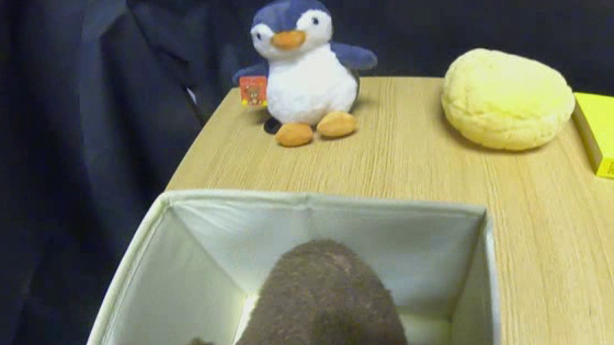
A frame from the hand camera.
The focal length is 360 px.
The surface at (565, 204) is at a depth of 0.34 m.
The surface at (240, 168) lies at roughly 0.50 m from the camera.
Of the surface at (425, 223) and the surface at (229, 162), nearest the camera position is the surface at (425, 223).
The distance from the camera to the open cream fabric storage box at pixel (131, 343) is 0.18 m.
The surface at (91, 144) is at a depth of 0.69 m.
Measured from the camera, the surface at (262, 151) is 0.51 m away.
The surface at (223, 261) is at a depth of 0.27 m.
The straight-line distance between the surface at (229, 162) and the open cream fabric storage box at pixel (131, 343) is 0.36 m.
